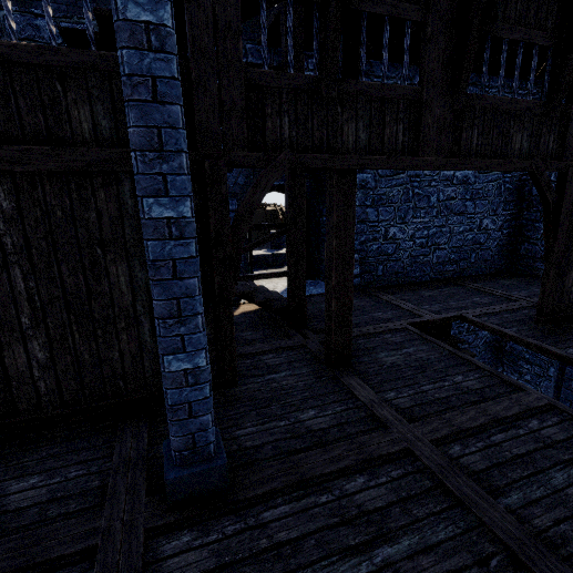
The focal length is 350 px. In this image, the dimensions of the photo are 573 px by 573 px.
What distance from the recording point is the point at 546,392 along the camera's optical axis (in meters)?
11.2

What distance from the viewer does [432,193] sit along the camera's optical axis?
10333 millimetres

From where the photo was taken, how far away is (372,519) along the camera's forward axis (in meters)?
2.96

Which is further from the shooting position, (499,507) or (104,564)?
(499,507)

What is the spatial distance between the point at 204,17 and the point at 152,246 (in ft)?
9.10

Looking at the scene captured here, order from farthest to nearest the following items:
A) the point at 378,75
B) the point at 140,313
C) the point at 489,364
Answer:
the point at 489,364, the point at 378,75, the point at 140,313

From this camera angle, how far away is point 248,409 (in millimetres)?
4613

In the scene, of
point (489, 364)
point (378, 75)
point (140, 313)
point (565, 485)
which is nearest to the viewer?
point (565, 485)

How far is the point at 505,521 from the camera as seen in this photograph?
9.33 feet

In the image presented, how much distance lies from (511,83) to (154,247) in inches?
480

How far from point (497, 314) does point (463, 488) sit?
229 inches

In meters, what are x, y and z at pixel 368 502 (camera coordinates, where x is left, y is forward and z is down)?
(-0.75, 3.13, 1.96)

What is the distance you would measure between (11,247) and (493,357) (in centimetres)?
1419

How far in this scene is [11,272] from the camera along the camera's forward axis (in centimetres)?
380

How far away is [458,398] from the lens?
4.68 metres

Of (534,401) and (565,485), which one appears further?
(534,401)

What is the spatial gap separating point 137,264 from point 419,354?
15.3 feet

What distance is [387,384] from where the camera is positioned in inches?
201

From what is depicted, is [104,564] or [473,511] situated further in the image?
[473,511]

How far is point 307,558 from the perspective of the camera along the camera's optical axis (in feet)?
8.75

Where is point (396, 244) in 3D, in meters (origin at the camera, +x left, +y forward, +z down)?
(-3.24, 10.33, -1.22)

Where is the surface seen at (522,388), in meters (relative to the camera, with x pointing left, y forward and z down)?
(-3.32, 4.81, 1.44)

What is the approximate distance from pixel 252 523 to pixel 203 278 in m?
2.68
